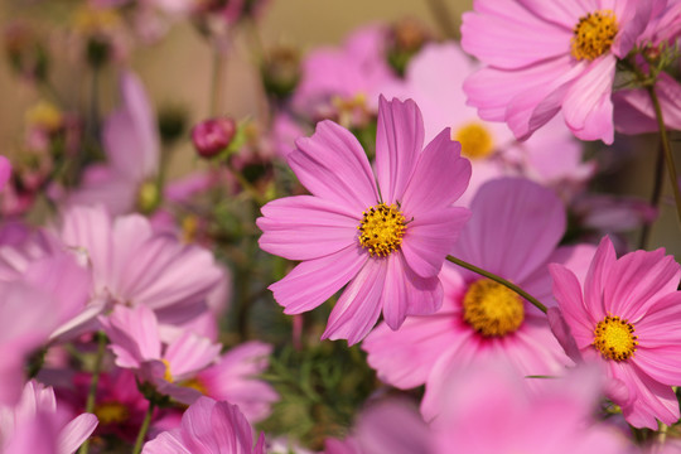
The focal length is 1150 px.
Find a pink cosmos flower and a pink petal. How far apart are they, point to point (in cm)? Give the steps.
Pink cosmos flower: pixel (368, 222), depth ≈ 32.3 cm
Pink petal: pixel (397, 145), depth ≈ 31.8 cm
Gap in the image plane ≈ 2.3 cm
Depth gap = 32.3 - 31.8 = 0.5 cm
Straight-line distance = √(gap in the image plane² + depth gap²) = √(2.3² + 0.5²) = 2.4 cm
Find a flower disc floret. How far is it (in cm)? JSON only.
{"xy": [492, 308], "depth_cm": 35.1}
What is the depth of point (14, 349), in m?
0.236
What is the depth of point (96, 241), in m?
0.365
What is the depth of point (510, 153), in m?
0.459
